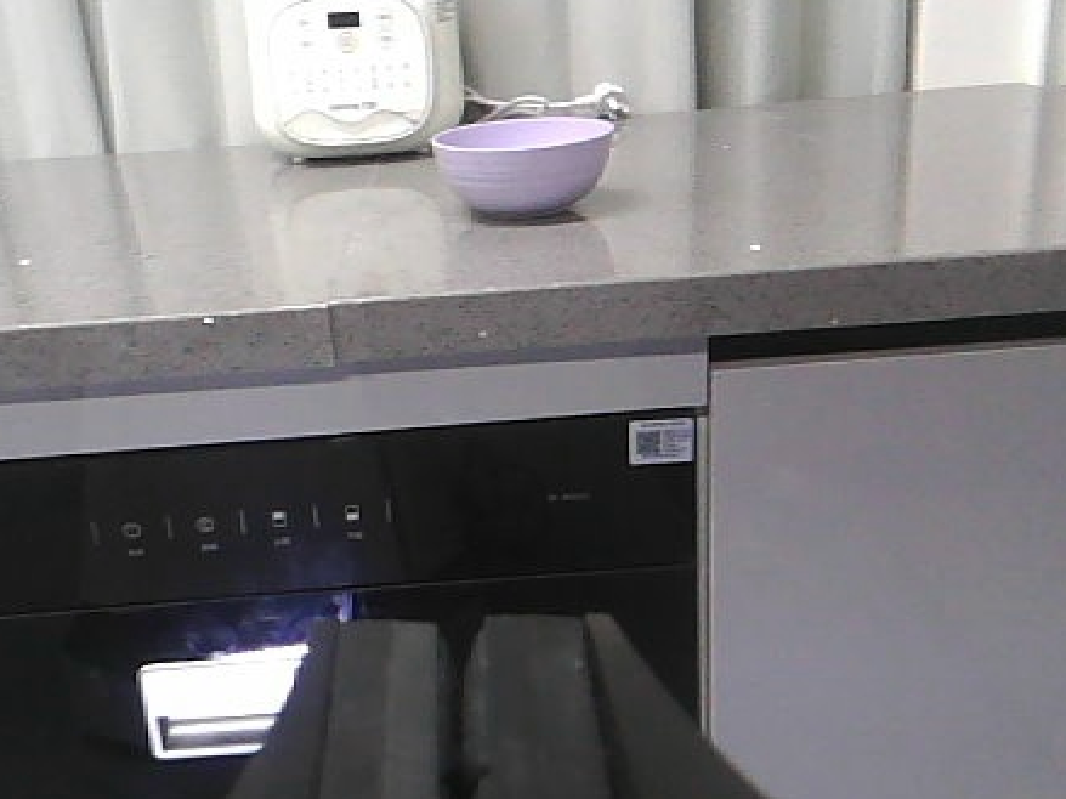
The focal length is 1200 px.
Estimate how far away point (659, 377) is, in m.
0.745
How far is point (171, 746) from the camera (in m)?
0.838
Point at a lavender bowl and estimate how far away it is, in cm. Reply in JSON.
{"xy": [520, 168], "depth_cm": 83.5}
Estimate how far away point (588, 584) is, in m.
0.796
